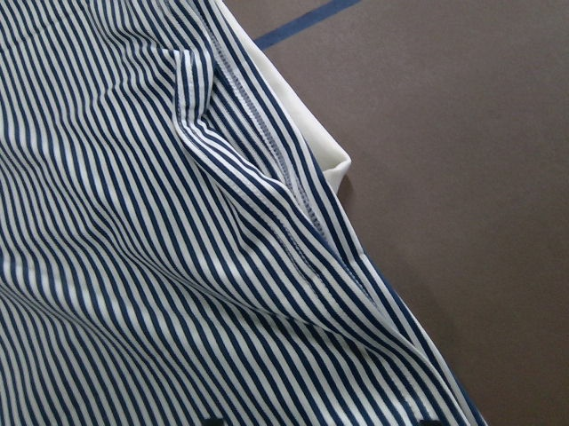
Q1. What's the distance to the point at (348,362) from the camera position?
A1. 0.202 m

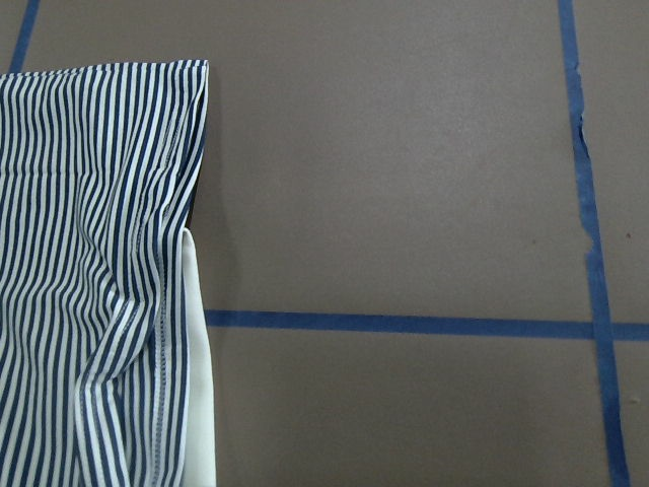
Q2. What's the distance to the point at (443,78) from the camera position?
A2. 0.320 m

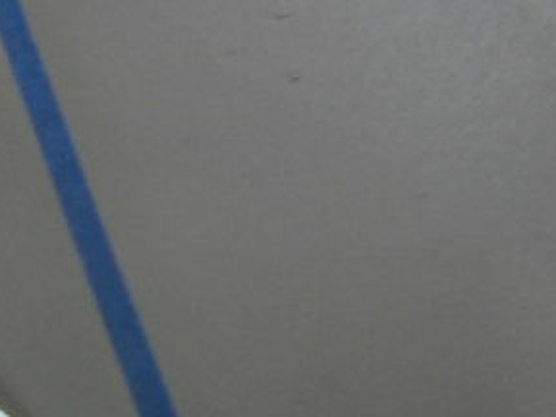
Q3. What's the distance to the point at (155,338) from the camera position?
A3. 0.248 m

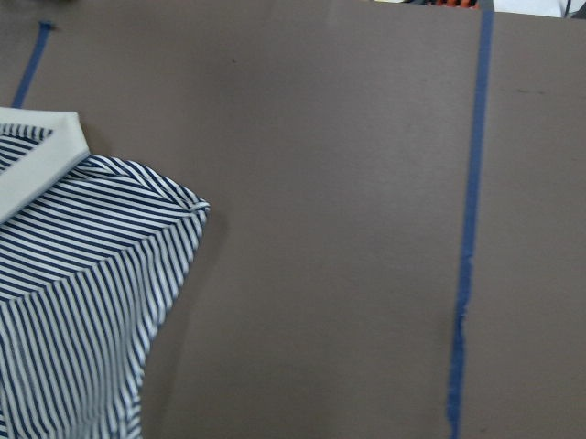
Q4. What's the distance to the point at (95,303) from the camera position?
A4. 0.331 m

